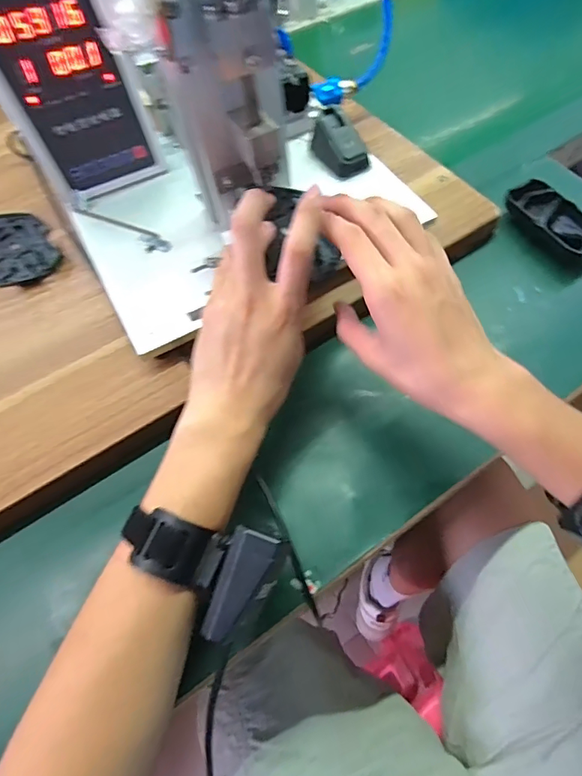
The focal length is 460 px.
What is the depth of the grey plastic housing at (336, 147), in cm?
46.5
